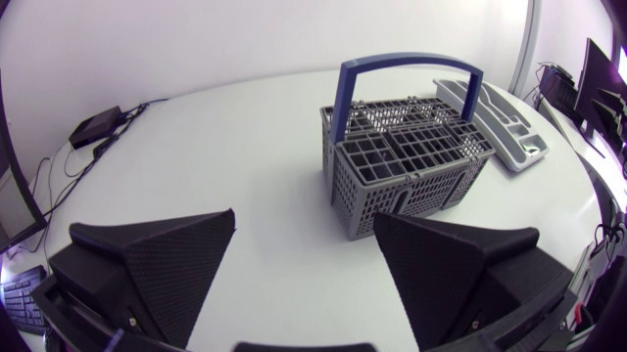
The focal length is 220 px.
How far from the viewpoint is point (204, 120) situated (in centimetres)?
51.7

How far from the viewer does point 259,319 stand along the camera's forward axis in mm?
206

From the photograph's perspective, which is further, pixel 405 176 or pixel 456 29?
pixel 456 29

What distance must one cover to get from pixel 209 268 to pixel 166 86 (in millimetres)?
752

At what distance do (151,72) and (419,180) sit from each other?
78.9cm

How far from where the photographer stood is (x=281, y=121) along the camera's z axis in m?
0.491

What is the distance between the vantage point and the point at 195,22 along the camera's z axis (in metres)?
0.512

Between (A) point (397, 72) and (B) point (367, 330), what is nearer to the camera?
(B) point (367, 330)

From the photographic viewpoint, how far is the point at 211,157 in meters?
0.413

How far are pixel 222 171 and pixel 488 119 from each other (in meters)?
0.654

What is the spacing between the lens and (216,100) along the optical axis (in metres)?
0.598

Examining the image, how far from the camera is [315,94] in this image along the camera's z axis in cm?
58.3

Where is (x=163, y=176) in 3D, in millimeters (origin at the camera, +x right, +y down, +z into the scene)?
(-284, 34, 382)

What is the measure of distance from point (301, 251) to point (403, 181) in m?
0.158

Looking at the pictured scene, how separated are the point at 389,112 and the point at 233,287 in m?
0.310

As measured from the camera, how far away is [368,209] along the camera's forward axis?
0.226 m

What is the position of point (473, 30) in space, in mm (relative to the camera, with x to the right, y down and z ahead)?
(778, -593, 664)

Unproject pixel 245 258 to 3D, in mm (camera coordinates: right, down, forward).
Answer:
(-78, 131, 266)

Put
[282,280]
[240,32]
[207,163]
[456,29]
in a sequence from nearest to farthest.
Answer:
[282,280] → [207,163] → [240,32] → [456,29]

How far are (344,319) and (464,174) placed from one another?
9.09 inches

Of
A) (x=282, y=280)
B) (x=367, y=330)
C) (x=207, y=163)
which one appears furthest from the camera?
(x=207, y=163)

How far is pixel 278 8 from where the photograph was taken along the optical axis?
1.791ft

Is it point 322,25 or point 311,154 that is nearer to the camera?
point 311,154
